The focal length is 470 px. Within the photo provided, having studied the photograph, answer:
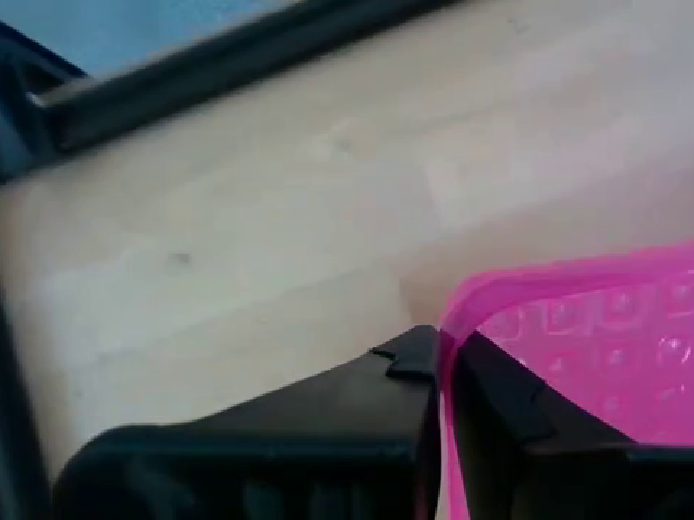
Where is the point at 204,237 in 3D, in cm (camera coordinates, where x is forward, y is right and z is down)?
(22.8, -6.7, -1.1)

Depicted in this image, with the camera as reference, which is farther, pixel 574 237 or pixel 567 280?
pixel 574 237

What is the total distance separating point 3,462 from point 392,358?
0.731 ft

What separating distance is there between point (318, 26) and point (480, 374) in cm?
19.0

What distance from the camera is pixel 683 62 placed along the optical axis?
0.197 metres

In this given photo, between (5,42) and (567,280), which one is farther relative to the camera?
(5,42)

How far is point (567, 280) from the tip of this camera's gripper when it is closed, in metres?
0.044

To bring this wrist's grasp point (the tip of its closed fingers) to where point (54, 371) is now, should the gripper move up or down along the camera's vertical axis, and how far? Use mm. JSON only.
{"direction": "down", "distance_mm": 34}

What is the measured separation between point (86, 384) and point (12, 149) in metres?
0.112

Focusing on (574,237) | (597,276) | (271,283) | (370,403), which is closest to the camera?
(370,403)

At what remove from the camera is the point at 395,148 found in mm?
215

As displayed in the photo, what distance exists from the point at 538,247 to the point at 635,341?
8.9 cm

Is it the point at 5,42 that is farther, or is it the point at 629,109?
the point at 5,42

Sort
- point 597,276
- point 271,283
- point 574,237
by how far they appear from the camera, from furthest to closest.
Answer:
point 271,283 → point 574,237 → point 597,276

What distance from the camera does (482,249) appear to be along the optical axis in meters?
0.205

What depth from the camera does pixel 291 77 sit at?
226 mm

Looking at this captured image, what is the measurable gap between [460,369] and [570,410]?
20mm

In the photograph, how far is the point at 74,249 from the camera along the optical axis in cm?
23.8

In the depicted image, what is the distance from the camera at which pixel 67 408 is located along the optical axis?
232 millimetres

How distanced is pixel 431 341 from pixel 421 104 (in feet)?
0.495

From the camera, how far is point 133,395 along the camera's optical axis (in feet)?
0.745

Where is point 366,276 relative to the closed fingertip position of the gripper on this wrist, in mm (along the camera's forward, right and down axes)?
(104, -9, -13)

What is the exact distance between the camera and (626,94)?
0.655 ft

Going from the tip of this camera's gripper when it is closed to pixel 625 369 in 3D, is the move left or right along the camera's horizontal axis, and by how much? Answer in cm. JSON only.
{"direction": "right", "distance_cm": 5.6}

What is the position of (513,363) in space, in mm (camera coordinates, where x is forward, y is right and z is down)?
(82, 30, 19)

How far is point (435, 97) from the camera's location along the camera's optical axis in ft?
0.702

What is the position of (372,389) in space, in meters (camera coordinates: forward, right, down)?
(0.073, 0.004, 0.020)
